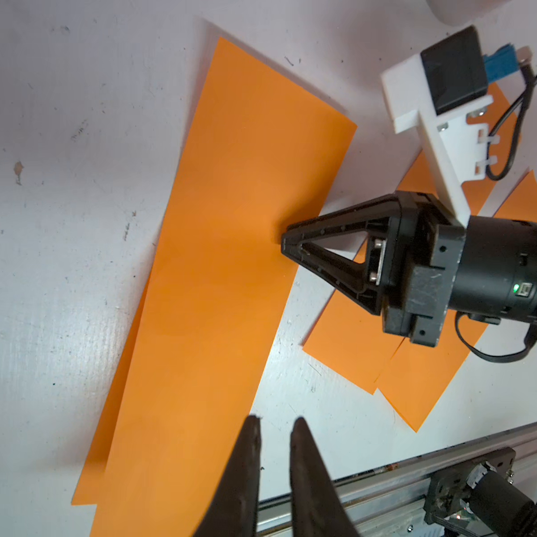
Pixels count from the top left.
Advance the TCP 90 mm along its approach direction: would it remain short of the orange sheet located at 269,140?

Yes

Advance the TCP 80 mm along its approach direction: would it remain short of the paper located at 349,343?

Yes

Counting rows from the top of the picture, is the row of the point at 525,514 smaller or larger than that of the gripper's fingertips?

The row number is larger for the point at 525,514.

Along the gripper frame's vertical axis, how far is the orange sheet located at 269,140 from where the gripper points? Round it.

The gripper should go 0.07 m up.

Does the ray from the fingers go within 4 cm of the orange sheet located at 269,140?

No

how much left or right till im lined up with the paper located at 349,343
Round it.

0.07 m right, approximately.

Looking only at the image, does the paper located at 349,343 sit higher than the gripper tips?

Yes.

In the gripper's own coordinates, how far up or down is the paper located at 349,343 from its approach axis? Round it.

Move the gripper 0.10 m down.

